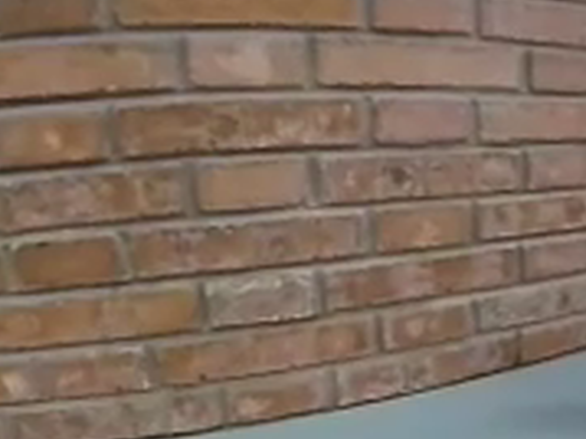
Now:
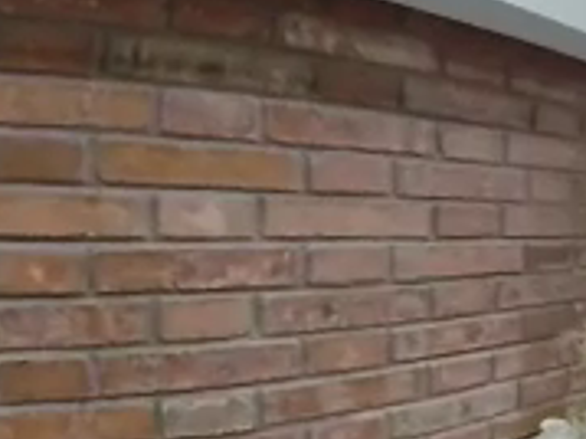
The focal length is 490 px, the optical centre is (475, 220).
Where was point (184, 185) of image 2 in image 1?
[219, 24]
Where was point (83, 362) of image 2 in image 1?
[111, 239]
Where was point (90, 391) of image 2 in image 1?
[121, 274]
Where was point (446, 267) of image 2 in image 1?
[543, 127]
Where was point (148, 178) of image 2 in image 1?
[175, 18]
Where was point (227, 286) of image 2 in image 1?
[276, 145]
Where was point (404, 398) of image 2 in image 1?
[492, 283]
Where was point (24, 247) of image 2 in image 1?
[37, 110]
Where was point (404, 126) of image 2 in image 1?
out of view
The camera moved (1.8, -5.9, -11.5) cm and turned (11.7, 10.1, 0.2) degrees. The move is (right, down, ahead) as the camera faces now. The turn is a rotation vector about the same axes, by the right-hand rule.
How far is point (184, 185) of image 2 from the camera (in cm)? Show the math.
Same point in image 1: (219, 24)
Lens distortion: too large to triangulate
Depth by eye ≈ 49.7 cm
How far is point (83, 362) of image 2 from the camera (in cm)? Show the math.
Same point in image 1: (111, 239)
Lens distortion: too large to triangulate
Depth by eye ≈ 43.5 cm
